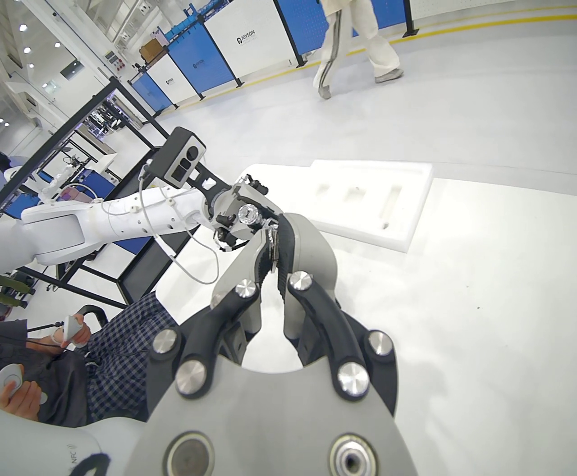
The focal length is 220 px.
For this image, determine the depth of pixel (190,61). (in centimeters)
Around 375.9 centimetres.

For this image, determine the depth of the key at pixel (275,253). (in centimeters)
Around 11.6 centimetres.

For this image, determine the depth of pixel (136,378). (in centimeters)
Around 61.6 centimetres.

